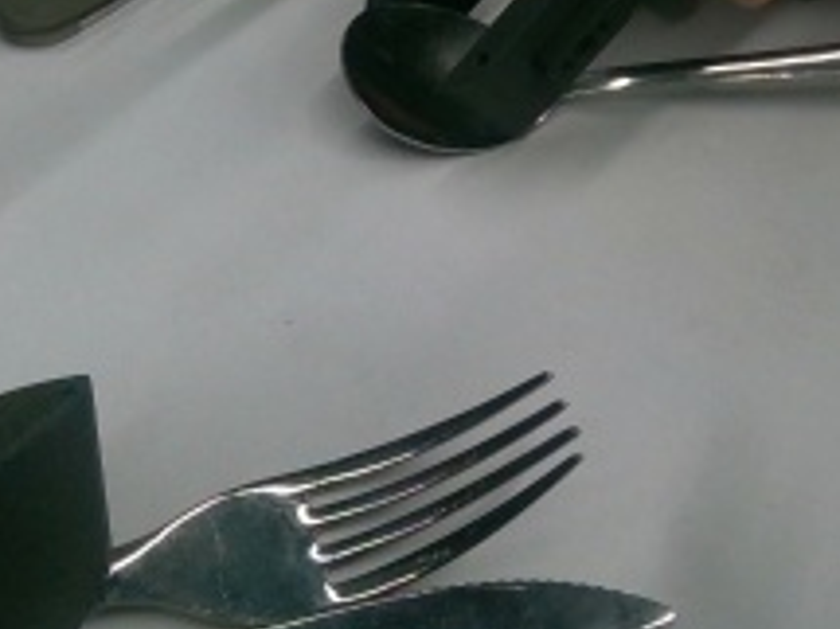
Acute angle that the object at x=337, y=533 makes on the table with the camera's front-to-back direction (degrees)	65
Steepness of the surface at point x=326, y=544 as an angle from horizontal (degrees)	4
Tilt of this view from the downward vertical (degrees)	39
